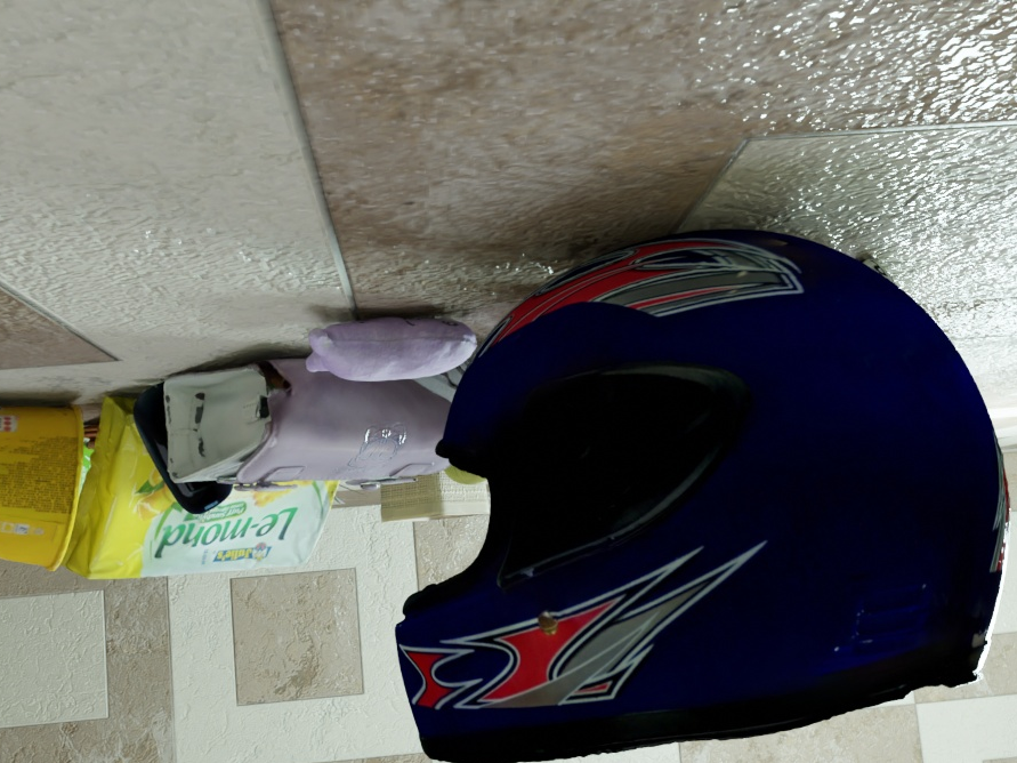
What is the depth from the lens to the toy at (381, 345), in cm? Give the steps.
Edge pixels: (307, 357), (476, 347)
Real span across the line of sight: about 10.6 cm
Span in pixels = sqrt((476 - 307)^2 + (357 - 347)^2) = 169 px
Focal length: about 1050 px
Distance from the camera = focal length * real span / span in pixels = 1050 * 10.6 / 169 = 65.9 cm
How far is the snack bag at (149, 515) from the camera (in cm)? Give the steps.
Edge pixels: (81, 487), (336, 487)
Real span across the line of sight: about 22.3 cm
Span in pixels = 336 - 81 = 255 px
Distance from the camera = focal length * real span / span in pixels = 1050 * 22.3 / 255 = 91.8 cm
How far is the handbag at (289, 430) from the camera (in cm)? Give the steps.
Edge pixels: (164, 422), (446, 419)
Real span across the line of sight: about 21.5 cm
Span in pixels = sqrt((446 - 164)^2 + (422 - 419)^2) = 282 px
Distance from the camera = focal length * real span / span in pixels = 1050 * 21.5 / 282 = 80.1 cm
